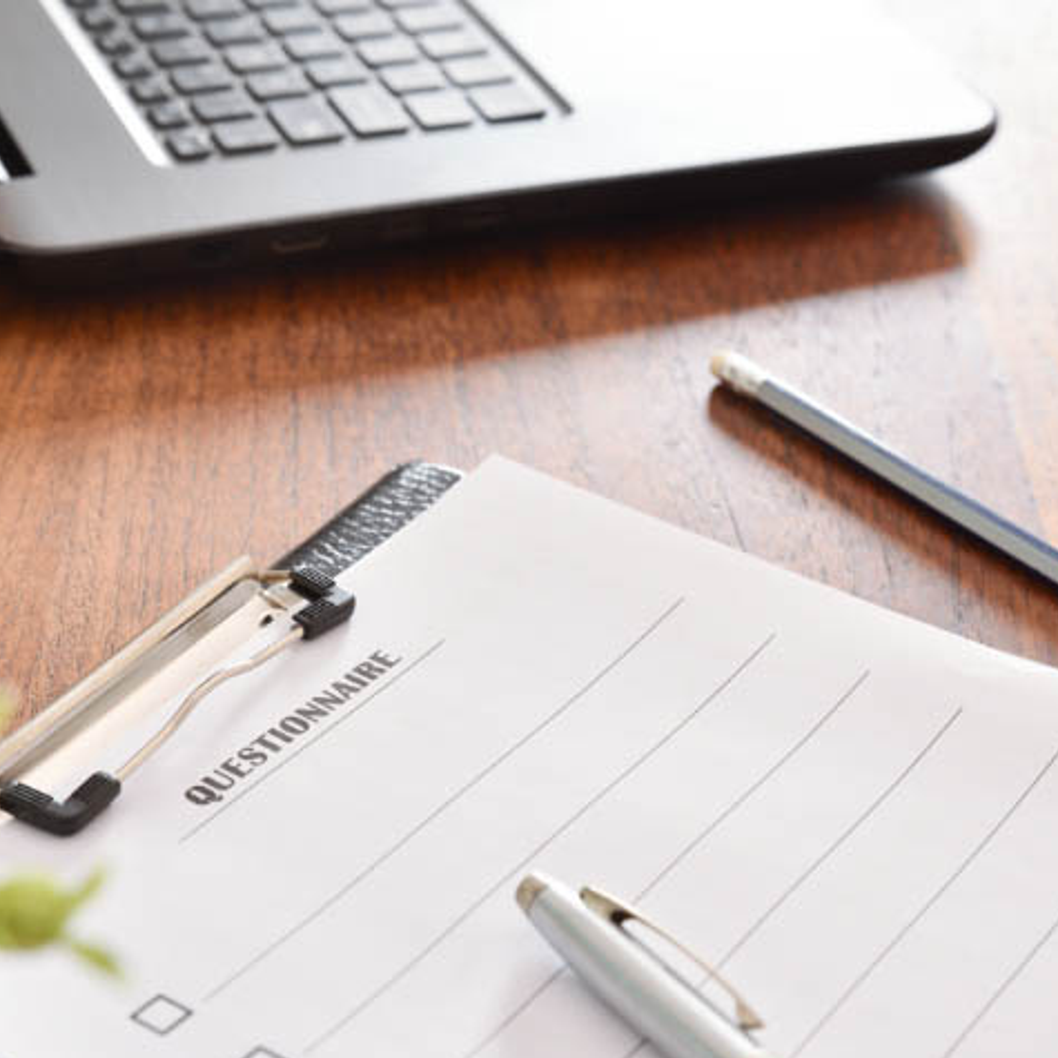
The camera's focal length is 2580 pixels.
Checking the clipboard clip spring at (105, 787) against the gray pencil at (1032, 551), the farther from the camera turns out to be the gray pencil.
A straight line from the gray pencil at (1032, 551) to the pen clip at (627, 914) would be 5.9 in long.
